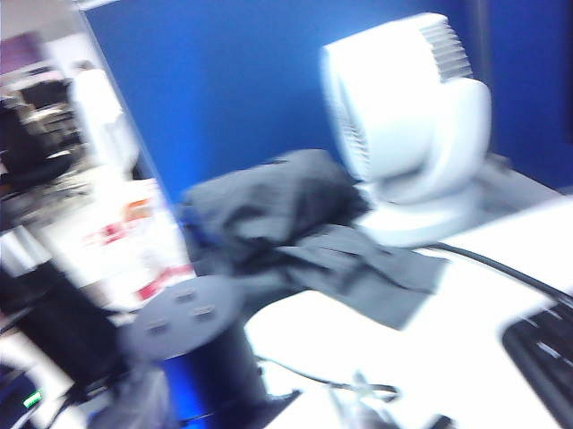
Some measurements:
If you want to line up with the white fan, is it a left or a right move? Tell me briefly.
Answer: Hmm, right.
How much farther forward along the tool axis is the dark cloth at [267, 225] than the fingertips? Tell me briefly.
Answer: About 35.5 centimetres along the axis.
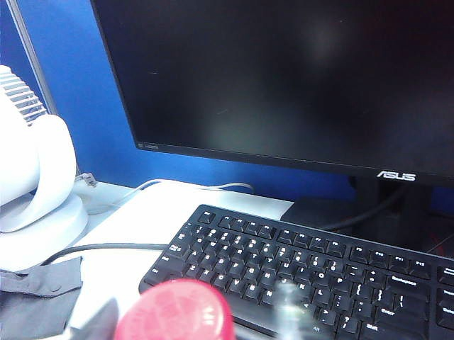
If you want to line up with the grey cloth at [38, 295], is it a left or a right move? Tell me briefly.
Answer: Hmm, left.
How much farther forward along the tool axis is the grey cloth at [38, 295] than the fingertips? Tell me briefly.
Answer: About 17.9 centimetres along the axis.
